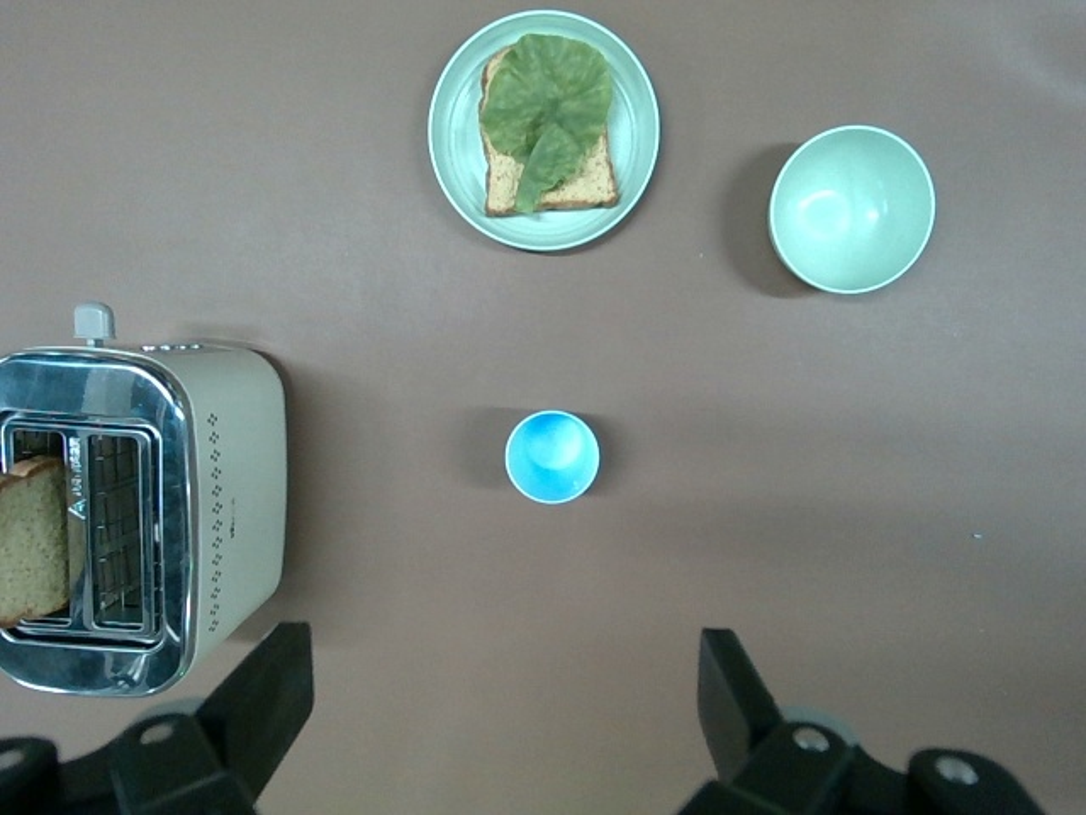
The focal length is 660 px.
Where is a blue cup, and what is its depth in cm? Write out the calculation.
Position in the image: (552, 450)
Edges: (506, 457), (598, 457)
Apparent size = 598 - 506 = 92 px
True size ≈ 8.2 cm
Depth = focal length × true size / apparent size = 660 × 8.2 / 92 = 58.8 cm
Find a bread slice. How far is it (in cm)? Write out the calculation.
Position in the image: (31, 488)
Edges: (34, 457), (34, 615)
Apparent size = 615 - 457 = 158 px
True size ≈ 10.8 cm
Depth = focal length × true size / apparent size = 660 × 10.8 / 158 = 45.1 cm
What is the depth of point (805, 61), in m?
0.573
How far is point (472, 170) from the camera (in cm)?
57.9
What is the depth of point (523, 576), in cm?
63.9
